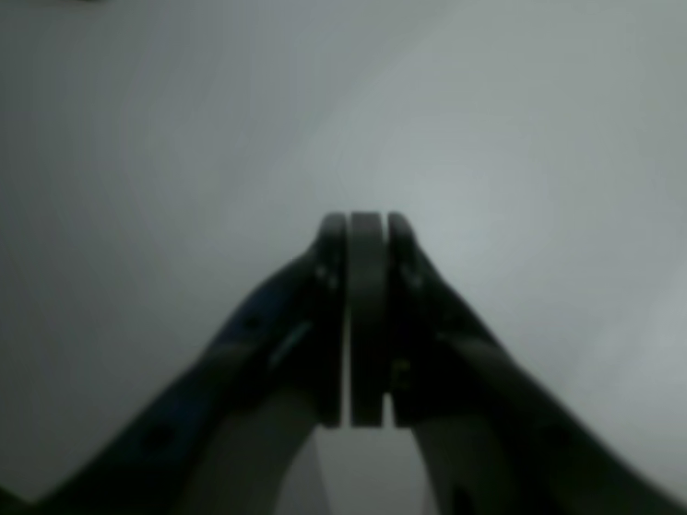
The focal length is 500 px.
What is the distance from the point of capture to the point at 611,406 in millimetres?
182

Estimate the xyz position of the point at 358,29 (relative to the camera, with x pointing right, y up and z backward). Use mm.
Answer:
(8, 117, -260)

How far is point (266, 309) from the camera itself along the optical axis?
0.09 metres

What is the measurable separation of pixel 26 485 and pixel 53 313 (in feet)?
0.26

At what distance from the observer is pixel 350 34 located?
260 mm

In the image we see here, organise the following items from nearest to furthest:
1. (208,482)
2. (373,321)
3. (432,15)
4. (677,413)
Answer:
(208,482) → (373,321) → (677,413) → (432,15)

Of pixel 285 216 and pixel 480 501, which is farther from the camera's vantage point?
pixel 285 216

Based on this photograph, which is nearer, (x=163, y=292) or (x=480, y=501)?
(x=480, y=501)

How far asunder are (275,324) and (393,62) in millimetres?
201

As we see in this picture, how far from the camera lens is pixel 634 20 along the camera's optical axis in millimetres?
230

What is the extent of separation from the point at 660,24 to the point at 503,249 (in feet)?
0.43

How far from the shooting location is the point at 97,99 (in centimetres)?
28.9

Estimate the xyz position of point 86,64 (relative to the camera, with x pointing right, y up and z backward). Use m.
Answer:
(-0.150, 0.113, -0.301)

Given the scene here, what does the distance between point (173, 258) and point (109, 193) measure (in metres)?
0.06

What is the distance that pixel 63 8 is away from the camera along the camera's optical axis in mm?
323

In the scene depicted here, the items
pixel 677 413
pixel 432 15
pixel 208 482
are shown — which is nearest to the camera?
pixel 208 482

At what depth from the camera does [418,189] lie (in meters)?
0.22

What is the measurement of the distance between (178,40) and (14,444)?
224 mm

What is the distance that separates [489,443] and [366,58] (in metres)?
0.23

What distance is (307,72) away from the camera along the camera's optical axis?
0.850 feet

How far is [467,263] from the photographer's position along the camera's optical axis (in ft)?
0.68

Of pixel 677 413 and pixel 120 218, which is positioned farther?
pixel 120 218

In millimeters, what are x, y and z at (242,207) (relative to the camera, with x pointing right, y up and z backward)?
(-47, 23, -241)
